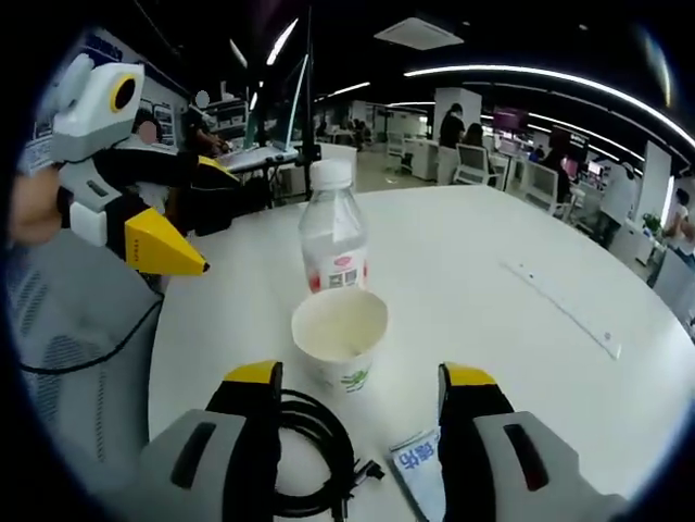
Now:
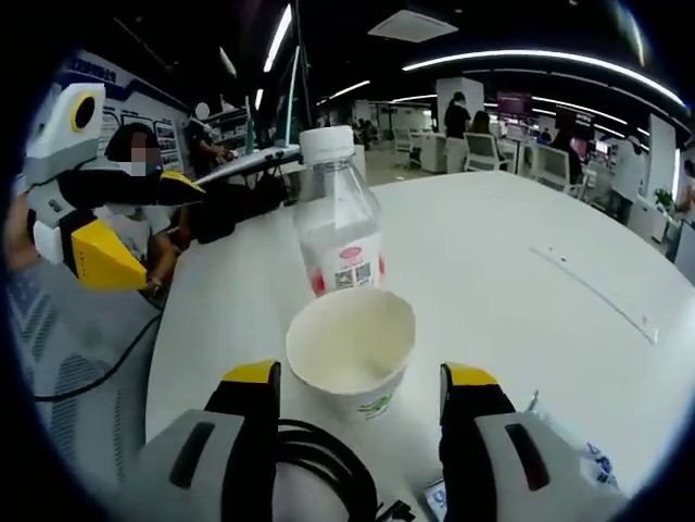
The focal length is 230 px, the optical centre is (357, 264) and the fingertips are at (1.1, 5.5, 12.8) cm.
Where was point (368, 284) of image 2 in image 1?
[354, 285]
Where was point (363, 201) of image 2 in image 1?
[356, 221]
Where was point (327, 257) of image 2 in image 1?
[324, 262]
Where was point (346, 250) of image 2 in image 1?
[340, 259]
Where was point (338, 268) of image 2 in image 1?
[331, 271]
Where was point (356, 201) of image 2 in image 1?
[351, 221]
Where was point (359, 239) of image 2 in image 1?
[351, 251]
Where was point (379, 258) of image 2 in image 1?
[364, 265]
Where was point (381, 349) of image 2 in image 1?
[361, 335]
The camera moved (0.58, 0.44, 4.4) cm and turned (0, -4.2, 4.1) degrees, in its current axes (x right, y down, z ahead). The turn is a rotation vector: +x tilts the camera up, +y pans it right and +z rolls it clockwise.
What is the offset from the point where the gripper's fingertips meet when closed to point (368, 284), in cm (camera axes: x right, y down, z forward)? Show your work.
Match in image 1: (354, 285)
Lens distortion: small
Corrected for the turn = (354, 285) rotated by (0, 4.2, -4.1) degrees = (372, 285)
Shift in x = 372 - 368 = 4 px, too small to triangulate
Depth by eye ≈ 15.2 cm
Right of the camera = (x - centre x) × depth / focal length = (368 - 357) × 15.2 / 230 = 0.7 cm
Down from the camera = (y - centre y) × depth / focal length = (284 - 264) × 15.2 / 230 = 1.3 cm
Offset = (right, down, depth) - fingertips = (0.7, 1.3, 15.2) - (1.1, 5.5, 12.8) = (-0.4, -4.2, 2.4) cm
Is that point where the fingertips would close? no
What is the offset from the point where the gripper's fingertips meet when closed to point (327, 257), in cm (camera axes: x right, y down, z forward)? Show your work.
Match in image 1: (324, 262)
Lens distortion: small
Corrected for the turn = (324, 262) rotated by (0, 4.2, -4.1) degrees = (341, 264)
Shift in x = 341 - 327 = 14 px
Pixels from centre = 341 - 357 = -16 px
Depth = (focal length × move right - pixels from centre × move ahead) / shift = (230 × 0.58 - (-16) × 4.4) / 14 = (133.4 - (-70.4)) / 14 = 203.8 / 14 = 14.6 cm
Right of the camera = (x - centre x) × depth / focal length = (327 - 357) × 14.6 / 230 = -1.9 cm
Down from the camera = (y - centre y) × depth / focal length = (257 - 264) × 14.6 / 230 = -0.4 cm
Offset = (right, down, depth) - fingertips = (-1.9, -0.4, 14.6) - (1.1, 5.5, 12.8) = (-3.0, -5.9, 1.8) cm
Is that point where the fingertips would close? no
